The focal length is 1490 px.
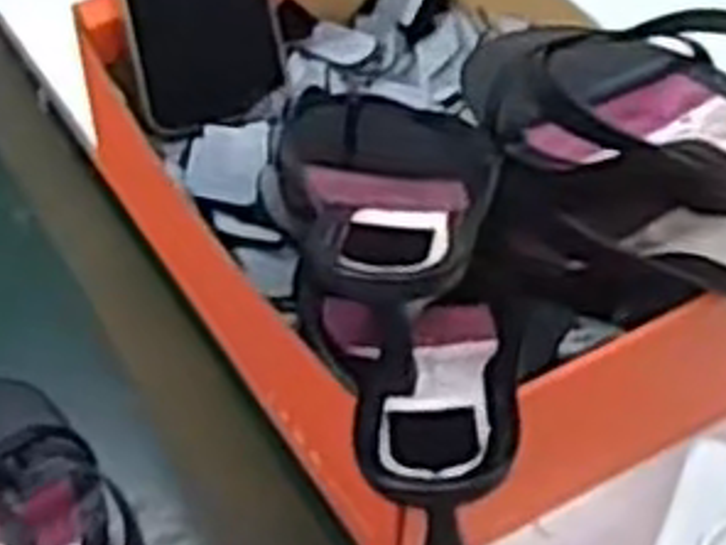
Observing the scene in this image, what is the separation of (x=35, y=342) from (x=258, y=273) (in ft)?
0.575

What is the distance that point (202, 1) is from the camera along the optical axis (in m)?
0.714

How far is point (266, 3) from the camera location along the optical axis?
28.79 inches

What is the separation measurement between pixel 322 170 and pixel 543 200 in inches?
3.73

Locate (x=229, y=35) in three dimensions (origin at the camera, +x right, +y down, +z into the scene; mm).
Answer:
(-65, -116, 722)

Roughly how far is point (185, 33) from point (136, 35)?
25mm

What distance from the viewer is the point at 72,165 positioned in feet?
2.759

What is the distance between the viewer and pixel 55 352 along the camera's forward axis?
77.8cm

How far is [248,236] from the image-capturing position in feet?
2.197

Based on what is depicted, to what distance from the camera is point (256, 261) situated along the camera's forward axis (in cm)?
66.4

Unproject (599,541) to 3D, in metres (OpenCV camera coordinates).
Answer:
(0.098, 0.113, 0.650)

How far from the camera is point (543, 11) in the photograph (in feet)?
2.417

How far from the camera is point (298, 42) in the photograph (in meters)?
0.757

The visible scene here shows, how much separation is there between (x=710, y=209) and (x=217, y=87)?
0.237 meters

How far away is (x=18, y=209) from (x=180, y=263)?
131mm

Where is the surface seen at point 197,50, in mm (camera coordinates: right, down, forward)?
(-80, -108, 716)

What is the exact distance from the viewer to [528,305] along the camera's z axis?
64.1cm

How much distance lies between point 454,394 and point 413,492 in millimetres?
54
